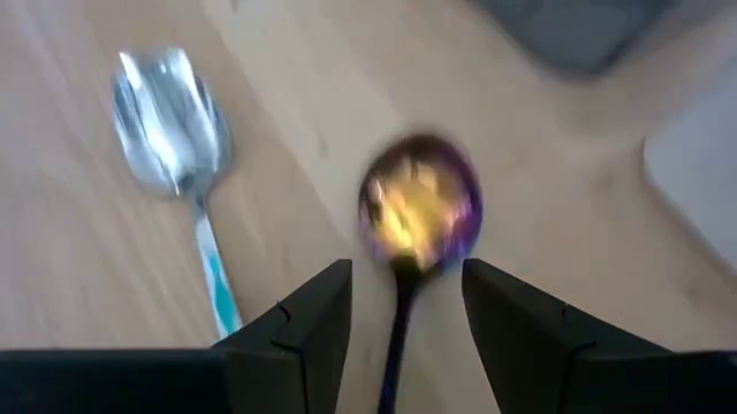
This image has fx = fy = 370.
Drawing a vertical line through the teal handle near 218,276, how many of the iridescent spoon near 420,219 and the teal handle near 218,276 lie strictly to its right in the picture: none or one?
one

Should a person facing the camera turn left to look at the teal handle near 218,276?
no

